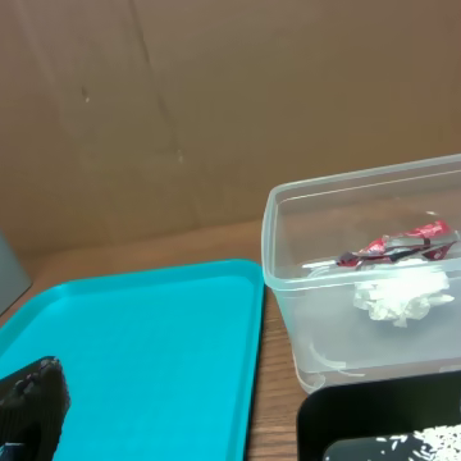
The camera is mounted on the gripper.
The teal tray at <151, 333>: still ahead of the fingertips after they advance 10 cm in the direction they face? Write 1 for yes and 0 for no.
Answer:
1
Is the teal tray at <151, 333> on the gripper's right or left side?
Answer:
left
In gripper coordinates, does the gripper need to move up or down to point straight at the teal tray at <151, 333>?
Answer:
down
